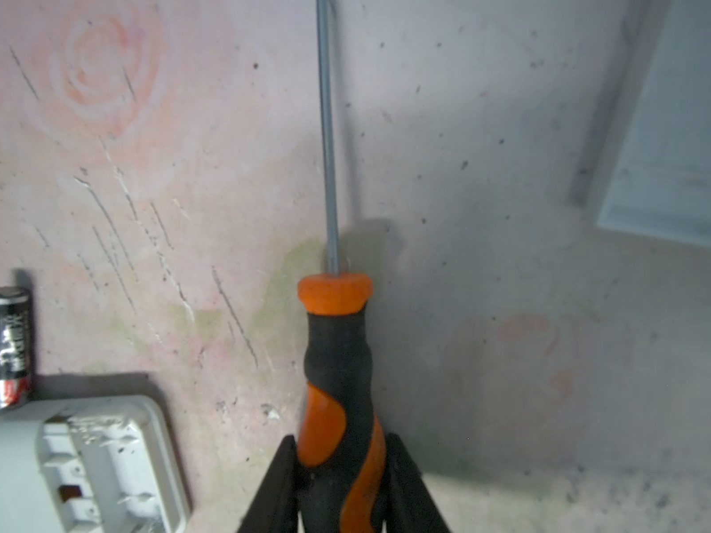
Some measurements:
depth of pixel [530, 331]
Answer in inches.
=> 3.4
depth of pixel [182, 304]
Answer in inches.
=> 3.8
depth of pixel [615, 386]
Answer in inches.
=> 3.4
